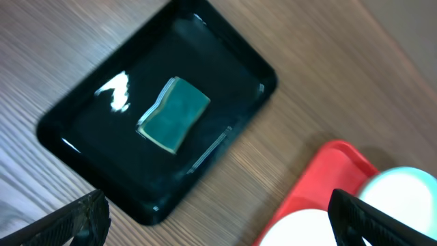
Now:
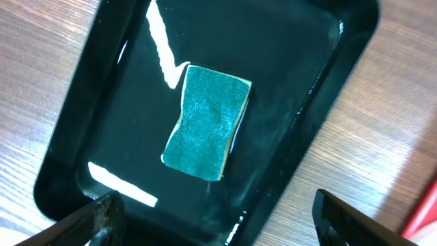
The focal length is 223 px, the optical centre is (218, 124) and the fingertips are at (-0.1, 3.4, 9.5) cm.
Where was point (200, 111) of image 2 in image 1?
[176, 105]
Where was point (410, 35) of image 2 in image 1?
[292, 105]
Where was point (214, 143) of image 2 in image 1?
[178, 127]
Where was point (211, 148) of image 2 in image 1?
[175, 129]
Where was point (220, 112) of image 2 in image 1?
[188, 109]
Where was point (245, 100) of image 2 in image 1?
[203, 108]
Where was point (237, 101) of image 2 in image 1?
[199, 107]
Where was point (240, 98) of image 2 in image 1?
[201, 106]
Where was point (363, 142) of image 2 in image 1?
[261, 156]
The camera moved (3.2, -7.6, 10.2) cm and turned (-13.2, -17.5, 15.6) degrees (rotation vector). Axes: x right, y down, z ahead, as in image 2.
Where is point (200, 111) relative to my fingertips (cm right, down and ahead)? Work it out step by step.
Same point in image 1: (176, 105)
Lens distortion: small
With the camera's turn undone = (176, 105) rotated by (13.2, 17.5, -15.6) degrees = (233, 55)
Shift in y = 55 − 111 = -56 px
Pixels from centre = 55 − 124 = -69 px
Depth = (focal length × move down − pixels from centre × move ahead) / shift = (223 × (-7.6) − (-69) × 10.2) / (-56) = (-1694.8 − (-703.8)) / (-56) = -991 / (-56) = 17.7 cm
Right of the camera = (x − centre x) × depth / focal length = (200 − 218) × 17.7 / 223 = -1.4 cm
Down from the camera = (y − centre y) × depth / focal length = (111 − 124) × 17.7 / 223 = -1.0 cm
From the fingertips = (right, down, depth) − fingertips = (-1.4, -1.0, 17.7) − (-0.1, 3.4, 9.5) = (-1.3, -4.4, 8.2) cm
If I closed now, would that point be between the fingertips? no
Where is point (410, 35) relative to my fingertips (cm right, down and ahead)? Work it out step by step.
Same point in image 1: (292, 105)
Lens distortion: too large to triangulate
Depth ≈ 19.0 cm
Right of the camera ≈ 16.6 cm
Down from the camera ≈ -7.7 cm
From the fingertips = (right, down, depth) − fingertips = (16.6, -7.7, 19.0) − (-0.1, 3.4, 9.5) = (16.7, -11.1, 9.5) cm
If I closed now, would that point be between the fingertips? no
